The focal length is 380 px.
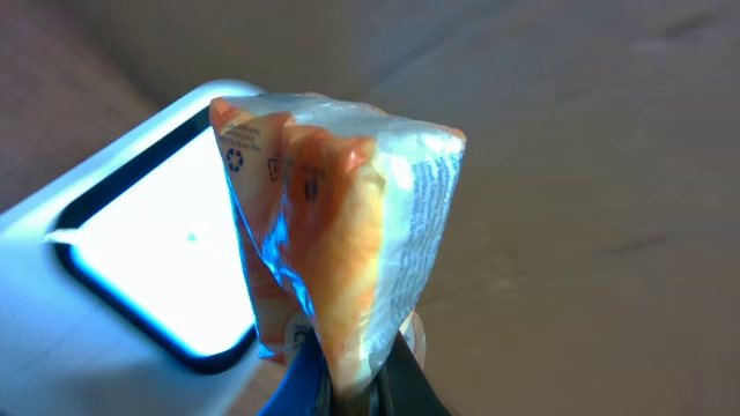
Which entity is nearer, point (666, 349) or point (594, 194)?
point (594, 194)

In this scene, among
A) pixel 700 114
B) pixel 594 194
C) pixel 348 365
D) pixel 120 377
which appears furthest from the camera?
pixel 594 194

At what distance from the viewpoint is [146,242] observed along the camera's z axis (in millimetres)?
116

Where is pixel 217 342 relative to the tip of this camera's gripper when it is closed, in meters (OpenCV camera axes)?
(-0.049, 0.010, 0.029)

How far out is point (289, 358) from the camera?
0.264 ft

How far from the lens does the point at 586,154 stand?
0.546 ft

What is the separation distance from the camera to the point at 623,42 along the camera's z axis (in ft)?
0.451

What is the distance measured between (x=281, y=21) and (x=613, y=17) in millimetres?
133

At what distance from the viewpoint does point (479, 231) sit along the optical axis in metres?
0.210

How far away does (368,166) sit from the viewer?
5.8 cm

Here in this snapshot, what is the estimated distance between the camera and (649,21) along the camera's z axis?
0.132 metres

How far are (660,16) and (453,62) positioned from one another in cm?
7.2

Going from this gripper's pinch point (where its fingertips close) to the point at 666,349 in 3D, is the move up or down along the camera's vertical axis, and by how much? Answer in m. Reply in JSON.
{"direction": "down", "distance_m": 0.052}

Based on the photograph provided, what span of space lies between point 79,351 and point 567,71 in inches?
7.60

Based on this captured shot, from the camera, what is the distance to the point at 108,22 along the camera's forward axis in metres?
0.197

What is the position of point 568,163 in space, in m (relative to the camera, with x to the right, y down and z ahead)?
(0.093, -0.020, 0.171)

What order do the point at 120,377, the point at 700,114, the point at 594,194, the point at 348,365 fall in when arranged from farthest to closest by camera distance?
1. the point at 594,194
2. the point at 700,114
3. the point at 120,377
4. the point at 348,365

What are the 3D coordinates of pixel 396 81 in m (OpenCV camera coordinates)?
(0.013, -0.057, 0.171)

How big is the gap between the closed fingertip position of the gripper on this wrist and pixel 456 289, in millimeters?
162

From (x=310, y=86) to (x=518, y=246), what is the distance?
0.463 ft

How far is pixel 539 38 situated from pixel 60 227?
17.2cm

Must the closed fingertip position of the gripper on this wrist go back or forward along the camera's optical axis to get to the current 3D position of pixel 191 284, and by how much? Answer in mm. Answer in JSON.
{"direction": "forward", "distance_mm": 29}

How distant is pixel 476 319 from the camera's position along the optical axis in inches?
10.12

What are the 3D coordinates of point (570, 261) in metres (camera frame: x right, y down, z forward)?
(0.112, 0.030, 0.206)

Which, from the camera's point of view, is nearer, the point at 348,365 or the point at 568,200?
the point at 348,365

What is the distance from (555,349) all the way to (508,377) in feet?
0.174

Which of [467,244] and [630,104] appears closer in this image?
[630,104]
